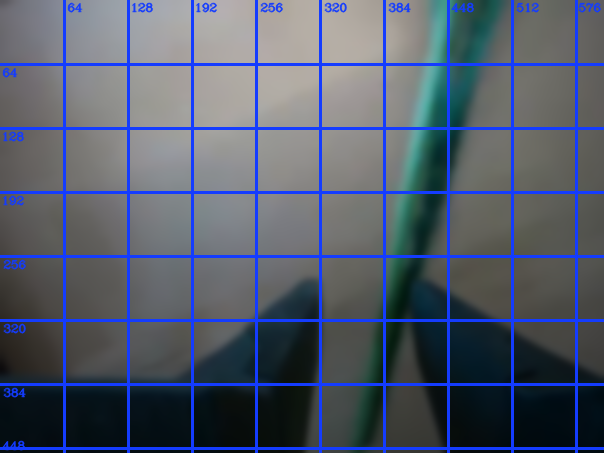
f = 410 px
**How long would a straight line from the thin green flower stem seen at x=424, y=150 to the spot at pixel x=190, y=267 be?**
about 8.0 cm

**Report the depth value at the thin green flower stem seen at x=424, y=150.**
about 11.9 cm

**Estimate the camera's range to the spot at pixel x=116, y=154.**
about 13.1 cm

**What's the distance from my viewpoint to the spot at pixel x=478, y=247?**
about 11.8 cm

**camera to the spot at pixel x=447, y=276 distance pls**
about 12.0 cm

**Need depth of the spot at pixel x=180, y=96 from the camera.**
about 12.8 cm

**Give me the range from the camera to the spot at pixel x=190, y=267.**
about 13.0 cm

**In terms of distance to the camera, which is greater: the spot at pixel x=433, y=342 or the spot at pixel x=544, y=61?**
the spot at pixel x=544, y=61

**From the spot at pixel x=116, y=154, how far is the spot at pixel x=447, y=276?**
about 10.9 cm

